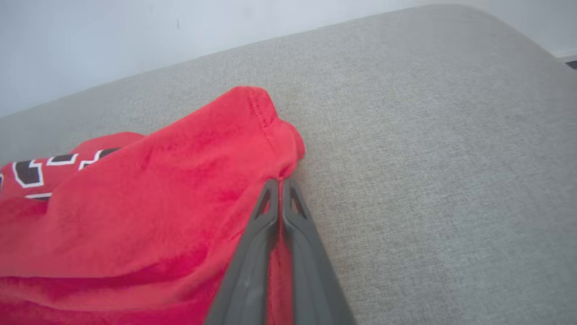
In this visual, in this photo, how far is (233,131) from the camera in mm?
175

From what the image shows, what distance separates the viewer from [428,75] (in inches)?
8.77

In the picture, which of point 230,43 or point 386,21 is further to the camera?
point 230,43

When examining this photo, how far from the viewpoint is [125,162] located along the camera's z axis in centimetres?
15.8

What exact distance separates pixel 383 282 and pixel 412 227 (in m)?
0.04

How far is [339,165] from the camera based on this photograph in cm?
17.7

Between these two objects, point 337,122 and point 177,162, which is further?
point 337,122

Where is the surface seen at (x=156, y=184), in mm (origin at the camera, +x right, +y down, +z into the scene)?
(-96, 2, 157)

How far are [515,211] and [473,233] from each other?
0.04m

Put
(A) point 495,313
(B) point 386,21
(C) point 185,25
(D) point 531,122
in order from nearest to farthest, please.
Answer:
1. (A) point 495,313
2. (D) point 531,122
3. (B) point 386,21
4. (C) point 185,25

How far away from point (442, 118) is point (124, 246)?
0.857 feet

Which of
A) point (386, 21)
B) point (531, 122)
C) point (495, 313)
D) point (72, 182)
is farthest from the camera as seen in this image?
point (386, 21)

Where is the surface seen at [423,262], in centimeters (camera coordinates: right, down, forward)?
(8.4, 5.1, 13.8)

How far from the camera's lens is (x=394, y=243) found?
0.14m

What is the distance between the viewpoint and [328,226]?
0.15 meters

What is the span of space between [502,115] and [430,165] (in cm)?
9.1

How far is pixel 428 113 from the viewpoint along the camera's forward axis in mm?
195

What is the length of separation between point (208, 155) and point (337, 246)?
11.5cm

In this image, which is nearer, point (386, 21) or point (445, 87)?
point (445, 87)

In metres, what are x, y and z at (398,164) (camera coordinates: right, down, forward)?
(0.085, -0.013, 0.172)

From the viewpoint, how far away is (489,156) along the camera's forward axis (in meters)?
0.17

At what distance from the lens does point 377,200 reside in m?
0.16

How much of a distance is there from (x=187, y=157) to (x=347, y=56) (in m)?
0.21
